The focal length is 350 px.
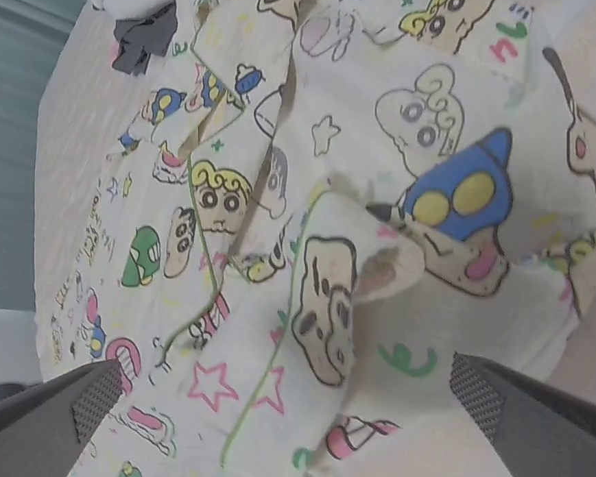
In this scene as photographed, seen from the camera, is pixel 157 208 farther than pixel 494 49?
Yes

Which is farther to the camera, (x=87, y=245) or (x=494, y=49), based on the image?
(x=87, y=245)

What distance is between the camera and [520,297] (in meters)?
0.10

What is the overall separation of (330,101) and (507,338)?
13.4 centimetres

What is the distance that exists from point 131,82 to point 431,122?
1.290 ft

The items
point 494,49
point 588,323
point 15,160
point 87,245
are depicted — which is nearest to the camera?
point 588,323

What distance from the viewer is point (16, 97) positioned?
42.60 inches

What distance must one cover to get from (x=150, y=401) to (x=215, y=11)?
10.73 inches

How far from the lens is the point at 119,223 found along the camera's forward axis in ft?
1.01

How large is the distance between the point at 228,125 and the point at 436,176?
0.432 ft

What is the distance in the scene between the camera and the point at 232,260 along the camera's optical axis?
20.0cm

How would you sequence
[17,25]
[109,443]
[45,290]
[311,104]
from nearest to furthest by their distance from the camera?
[311,104]
[109,443]
[45,290]
[17,25]

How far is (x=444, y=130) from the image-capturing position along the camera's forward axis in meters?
0.13

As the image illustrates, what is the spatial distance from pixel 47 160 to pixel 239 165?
733 millimetres

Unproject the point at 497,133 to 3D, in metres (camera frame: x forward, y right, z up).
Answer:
(0.094, 0.059, 0.029)

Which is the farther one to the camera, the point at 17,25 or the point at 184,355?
the point at 17,25

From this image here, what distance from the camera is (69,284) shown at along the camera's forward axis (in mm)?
396

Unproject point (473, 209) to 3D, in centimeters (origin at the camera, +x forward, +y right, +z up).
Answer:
(10.3, 5.4, 0.8)

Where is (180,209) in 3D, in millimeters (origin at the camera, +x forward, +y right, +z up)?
(252, -87, 20)

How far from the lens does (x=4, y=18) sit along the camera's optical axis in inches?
33.55

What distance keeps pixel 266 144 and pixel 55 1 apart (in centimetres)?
136.5

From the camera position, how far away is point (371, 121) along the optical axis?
0.15 metres

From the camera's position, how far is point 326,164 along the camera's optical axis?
0.17m
